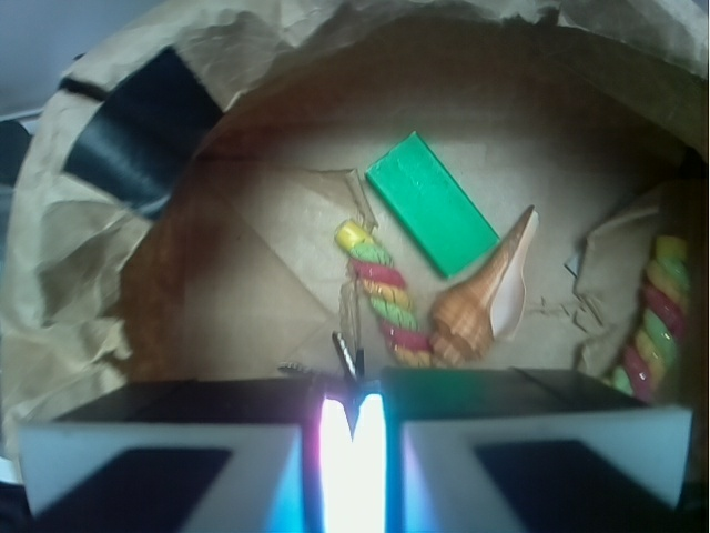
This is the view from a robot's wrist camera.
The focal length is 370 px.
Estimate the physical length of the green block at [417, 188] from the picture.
6.2 centimeters
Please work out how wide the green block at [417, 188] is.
3.0 centimeters
